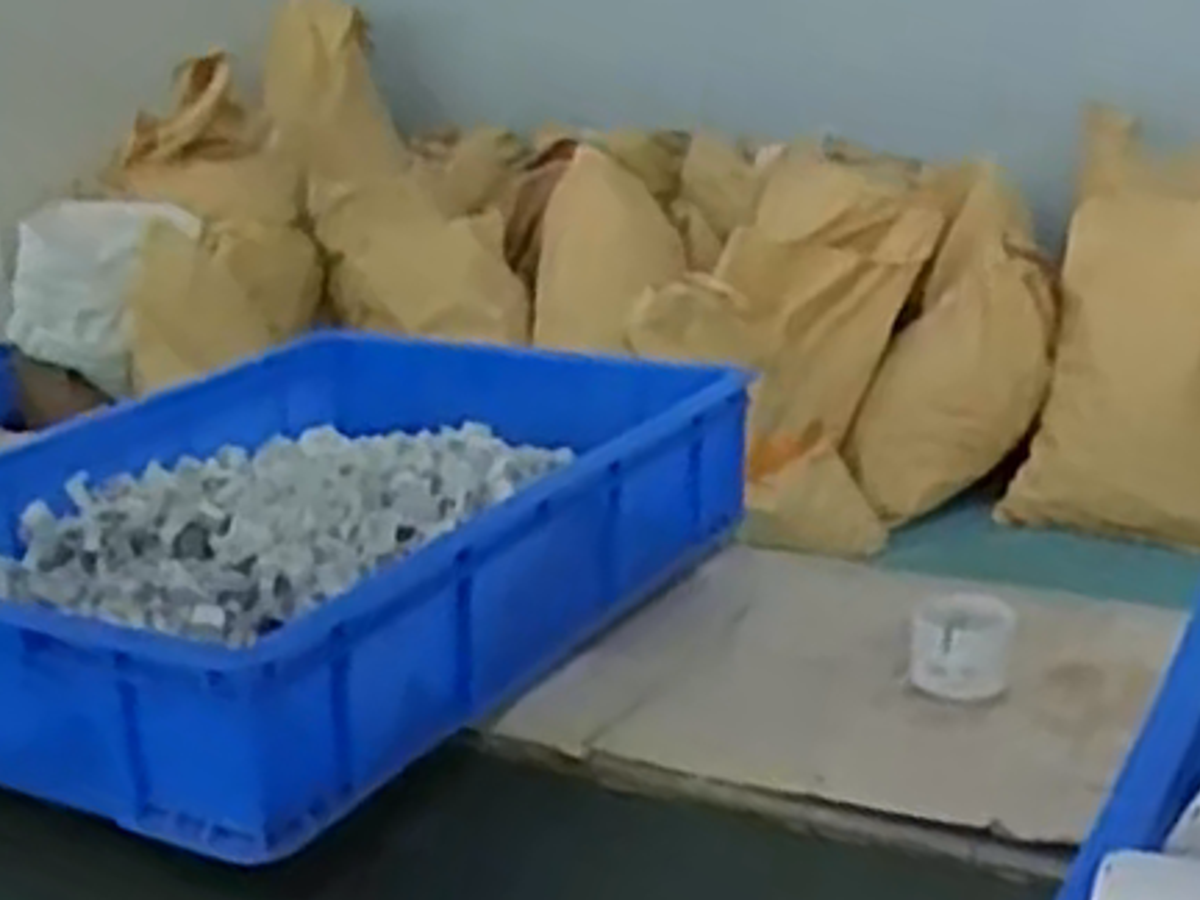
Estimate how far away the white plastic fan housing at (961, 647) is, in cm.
104.9
